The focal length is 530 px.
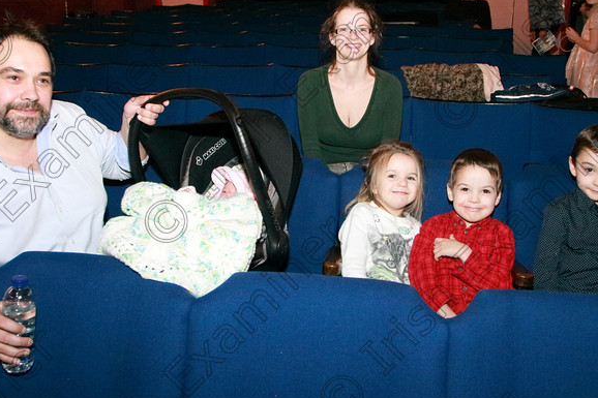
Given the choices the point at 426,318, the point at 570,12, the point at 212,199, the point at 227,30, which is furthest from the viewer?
the point at 570,12

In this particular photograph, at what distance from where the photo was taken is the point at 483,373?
109 cm

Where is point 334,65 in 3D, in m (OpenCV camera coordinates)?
(0.17, -0.63, 2.48)

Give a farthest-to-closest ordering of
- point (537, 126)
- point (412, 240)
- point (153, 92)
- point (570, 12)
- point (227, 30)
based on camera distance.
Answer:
1. point (570, 12)
2. point (227, 30)
3. point (153, 92)
4. point (537, 126)
5. point (412, 240)

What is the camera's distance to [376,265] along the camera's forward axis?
1784 mm

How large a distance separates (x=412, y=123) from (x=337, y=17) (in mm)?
647

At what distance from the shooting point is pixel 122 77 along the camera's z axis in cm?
344

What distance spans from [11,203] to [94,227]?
0.26 metres

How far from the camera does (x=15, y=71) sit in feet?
4.84

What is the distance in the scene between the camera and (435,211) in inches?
76.1

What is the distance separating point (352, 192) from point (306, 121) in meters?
0.58

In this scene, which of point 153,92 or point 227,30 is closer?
point 153,92

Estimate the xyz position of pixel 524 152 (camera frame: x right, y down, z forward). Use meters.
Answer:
(1.08, -0.22, 2.50)

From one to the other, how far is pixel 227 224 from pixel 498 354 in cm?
67

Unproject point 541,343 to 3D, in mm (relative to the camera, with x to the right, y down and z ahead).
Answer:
(489, 290, 1075)

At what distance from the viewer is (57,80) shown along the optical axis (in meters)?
3.49

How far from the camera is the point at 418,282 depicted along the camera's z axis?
1720 mm

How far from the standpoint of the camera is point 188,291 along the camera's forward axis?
1249mm

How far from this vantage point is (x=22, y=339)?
3.92 ft

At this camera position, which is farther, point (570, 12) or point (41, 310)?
point (570, 12)

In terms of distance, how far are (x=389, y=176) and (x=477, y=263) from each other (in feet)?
1.30

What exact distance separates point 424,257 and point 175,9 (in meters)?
6.84

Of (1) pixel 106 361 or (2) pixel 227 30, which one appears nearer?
(1) pixel 106 361
